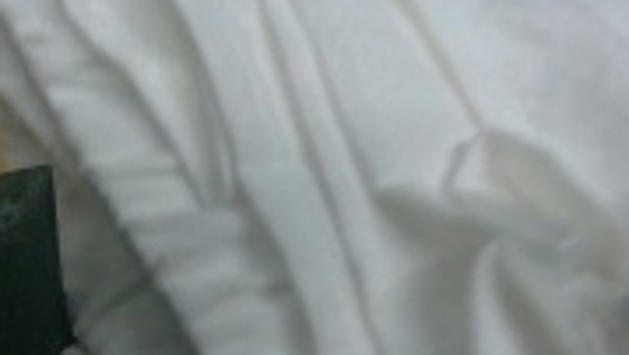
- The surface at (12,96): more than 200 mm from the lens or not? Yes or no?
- No
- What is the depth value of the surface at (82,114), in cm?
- Somewhere near 10 cm.
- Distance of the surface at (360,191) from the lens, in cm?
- 10 cm from the camera.
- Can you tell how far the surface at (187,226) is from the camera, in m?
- It's about 0.09 m away.
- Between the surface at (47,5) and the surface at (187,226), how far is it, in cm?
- About 4 cm, straight-line.
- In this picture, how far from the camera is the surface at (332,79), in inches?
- Around 4 in.
